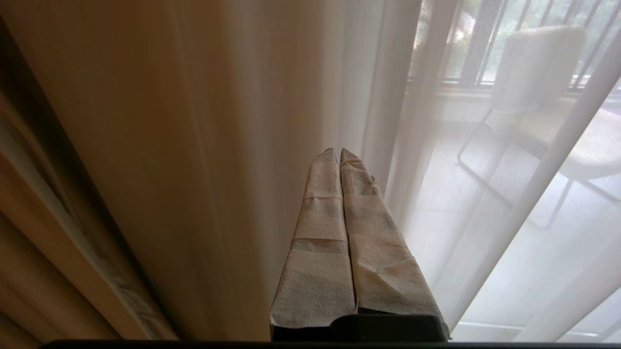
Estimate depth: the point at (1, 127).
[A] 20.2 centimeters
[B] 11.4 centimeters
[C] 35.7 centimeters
C
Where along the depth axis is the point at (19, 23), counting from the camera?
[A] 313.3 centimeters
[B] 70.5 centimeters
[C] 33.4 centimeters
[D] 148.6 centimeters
C
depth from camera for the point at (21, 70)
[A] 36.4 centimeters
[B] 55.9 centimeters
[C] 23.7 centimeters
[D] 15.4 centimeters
A
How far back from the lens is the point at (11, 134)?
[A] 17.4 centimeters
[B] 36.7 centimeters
B
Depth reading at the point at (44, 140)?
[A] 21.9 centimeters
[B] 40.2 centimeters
B
